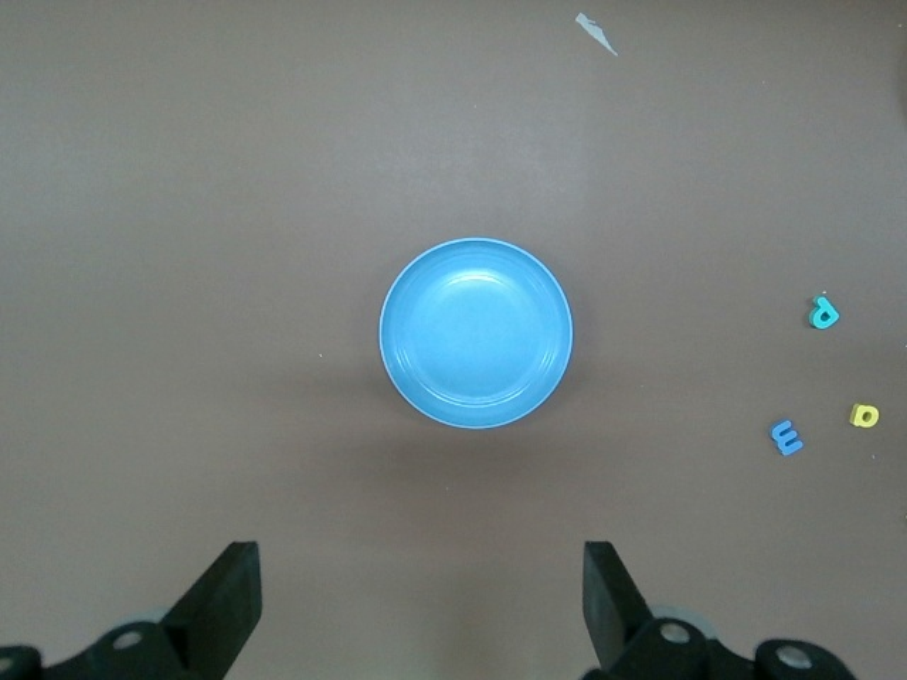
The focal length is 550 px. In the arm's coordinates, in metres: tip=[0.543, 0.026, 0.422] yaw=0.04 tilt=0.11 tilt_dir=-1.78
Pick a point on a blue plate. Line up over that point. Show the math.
Blue plate: at (476, 325)
Spot straight below the gripper: (458, 328)
Gap right in the picture ≈ 0.019 m
Gap up in the picture ≈ 0.003 m
Picture right, in the arm's axes = (cos(yaw), sin(yaw)) = (cos(0.04), sin(0.04)) = (0.999, 0.040)
Picture up, in the arm's axes = (-sin(yaw), cos(yaw)) = (-0.040, 0.999)
Move = gap right × picture right + gap up × picture up = 0.019 × (0.999, 0.040) + 0.003 × (-0.040, 0.999) = (0.019, 0.004) m
Goal = tip + move = (0.543, 0.026) + (0.019, 0.004) = (0.562, 0.030) m
Distance to move = √(0.019² + 0.004²) = 0.019 m
Lined up to begin with (within 0.02 m)? 0.019 < 0.02, so yes
